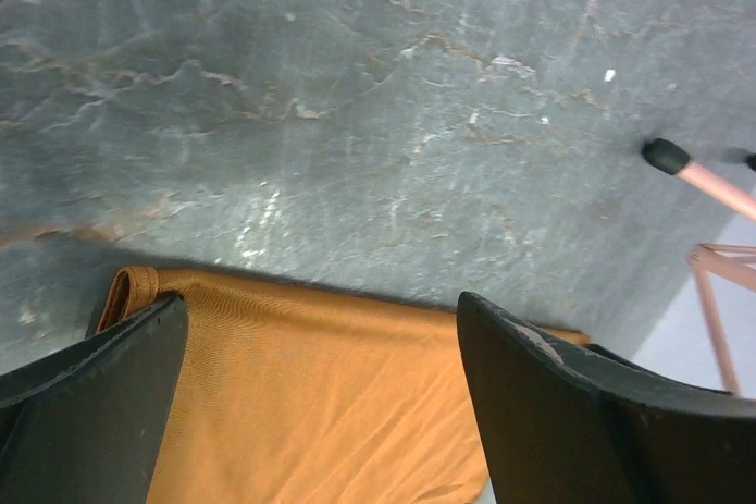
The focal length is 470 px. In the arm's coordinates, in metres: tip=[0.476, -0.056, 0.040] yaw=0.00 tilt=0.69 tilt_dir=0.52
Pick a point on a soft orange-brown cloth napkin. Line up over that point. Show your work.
Soft orange-brown cloth napkin: at (322, 416)
Going straight down, the gripper lands at: (273, 262)
Gap right in the picture ≈ 0.023 m
Gap up in the picture ≈ -0.106 m
Picture right, in the arm's axes = (cos(yaw), sin(yaw)) = (cos(0.00), sin(0.00)) = (1.000, 0.000)
Picture up, in the arm's axes = (-sin(yaw), cos(yaw)) = (0.000, 1.000)
Move = gap right × picture right + gap up × picture up = 0.023 × (1.000, 0.000) + (-0.106) × (0.000, 1.000) = (0.023, -0.106) m
Target = tip + move = (0.476, -0.056) + (0.023, -0.106) = (0.499, -0.162) m
Length of the move = √(0.023² + (-0.106)²) = 0.108 m
Lined up to begin with (within 0.02 m)? 0.108 ≥ 0.02, so no
